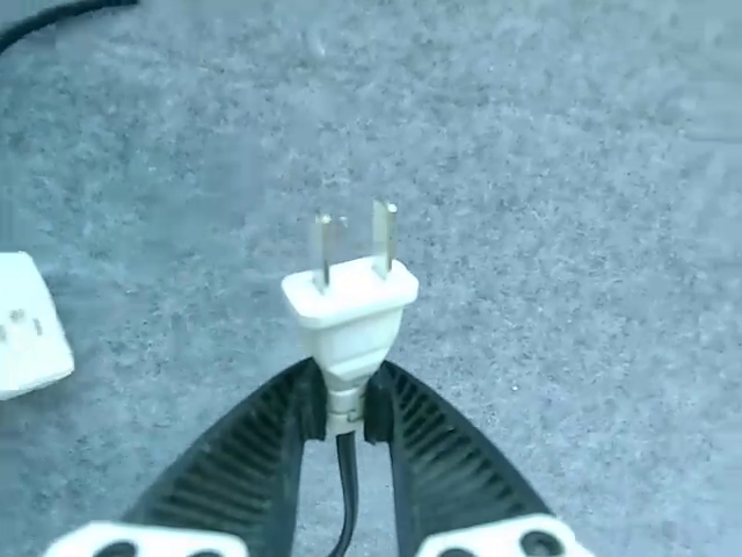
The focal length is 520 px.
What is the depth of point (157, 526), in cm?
7.6
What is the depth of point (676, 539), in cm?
23.9
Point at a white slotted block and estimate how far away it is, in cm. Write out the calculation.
Pixel: (26, 328)
Edges: (37, 268), (37, 388)
Size in the image = 388 - 268 = 120 px
True size ≈ 4.3 cm
Distance from the camera = focal length · true size / size in the image = 520 · 4.3 / 120 = 18.6 cm
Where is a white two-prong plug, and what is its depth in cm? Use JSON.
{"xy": [349, 304], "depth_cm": 10.2}
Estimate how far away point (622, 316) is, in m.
0.232
